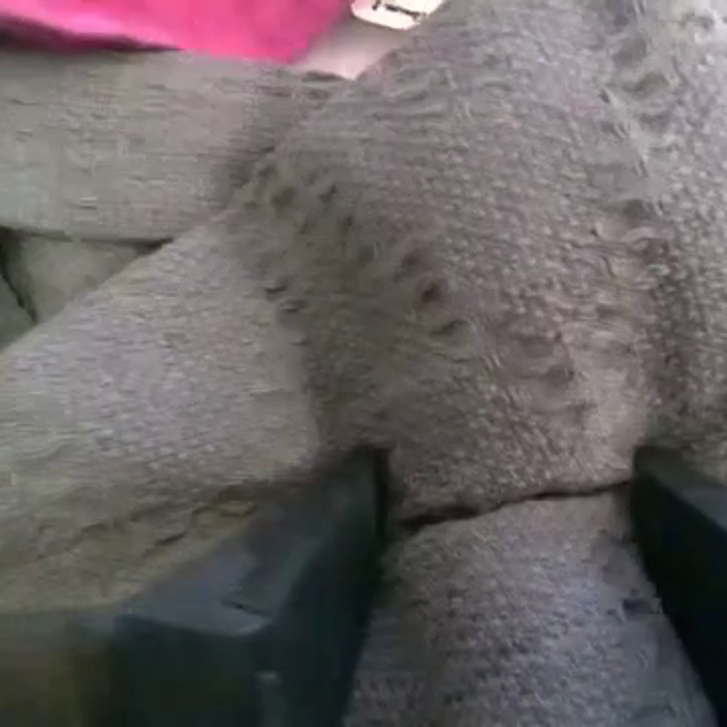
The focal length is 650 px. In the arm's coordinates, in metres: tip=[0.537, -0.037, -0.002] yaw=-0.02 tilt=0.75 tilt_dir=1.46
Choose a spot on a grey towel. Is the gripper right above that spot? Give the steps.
Grey towel: at (554, 249)
Where the gripper would land: (509, 474)
Gap right in the picture ≈ 0.001 m
Gap up in the picture ≈ 0.025 m
Picture right, in the arm's axes = (cos(yaw), sin(yaw)) = (cos(-0.02), sin(-0.02)) = (1.000, -0.020)
Picture up, in the arm's axes = (-sin(yaw), cos(yaw)) = (0.020, 1.000)
Move = gap right × picture right + gap up × picture up = 0.001 × (1.000, -0.020) + 0.025 × (0.020, 1.000) = (0.002, 0.025) m
New position = tip + move = (0.537, -0.037) + (0.002, 0.025) = (0.539, -0.012) m
Distance to move = √(0.002² + 0.025²) = 0.025 m
Lined up (within 0.02 m)? 0.025 ≥ 0.02, so no
